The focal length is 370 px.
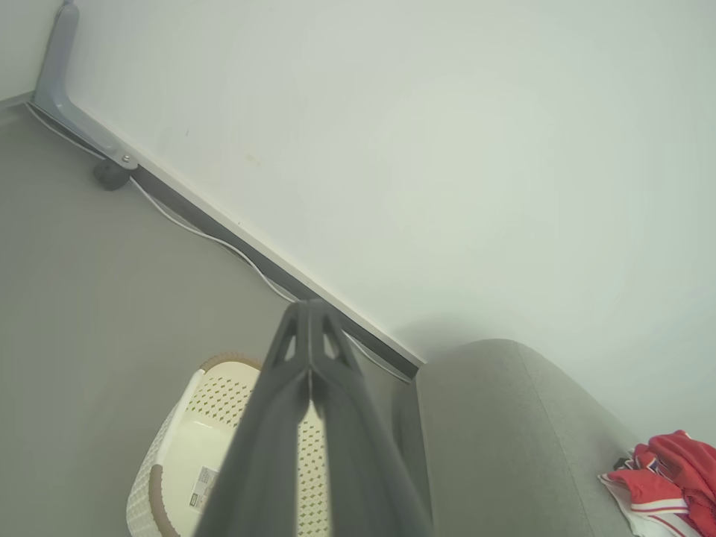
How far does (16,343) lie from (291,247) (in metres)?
0.510

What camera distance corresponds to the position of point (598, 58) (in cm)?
57.4

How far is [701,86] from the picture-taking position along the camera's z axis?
1.920ft

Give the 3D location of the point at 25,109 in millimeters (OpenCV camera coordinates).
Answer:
(-616, -301, 603)

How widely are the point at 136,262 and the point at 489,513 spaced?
685mm

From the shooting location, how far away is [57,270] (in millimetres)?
488

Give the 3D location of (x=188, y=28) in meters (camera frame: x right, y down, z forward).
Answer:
(-0.271, -0.388, 0.563)

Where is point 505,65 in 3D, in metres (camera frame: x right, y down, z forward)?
(0.225, -0.311, 0.584)

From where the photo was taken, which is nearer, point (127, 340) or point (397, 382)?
point (127, 340)

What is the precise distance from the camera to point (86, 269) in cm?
52.3

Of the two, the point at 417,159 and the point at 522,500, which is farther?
the point at 417,159

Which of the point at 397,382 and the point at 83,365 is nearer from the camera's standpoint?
the point at 83,365

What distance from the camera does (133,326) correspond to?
52.3cm

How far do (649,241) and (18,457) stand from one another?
1.039m

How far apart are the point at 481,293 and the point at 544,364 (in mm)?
195

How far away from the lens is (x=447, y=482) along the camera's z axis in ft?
1.937

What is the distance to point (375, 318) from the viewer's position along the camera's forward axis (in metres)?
0.902

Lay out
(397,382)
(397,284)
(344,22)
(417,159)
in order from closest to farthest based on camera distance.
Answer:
(344,22), (417,159), (397,284), (397,382)

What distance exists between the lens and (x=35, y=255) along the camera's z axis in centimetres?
47.8

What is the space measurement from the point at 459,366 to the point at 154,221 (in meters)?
0.676

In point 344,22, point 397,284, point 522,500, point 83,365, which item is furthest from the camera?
point 397,284

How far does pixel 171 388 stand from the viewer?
0.506 metres

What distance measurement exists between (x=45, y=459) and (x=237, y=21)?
25.88 inches
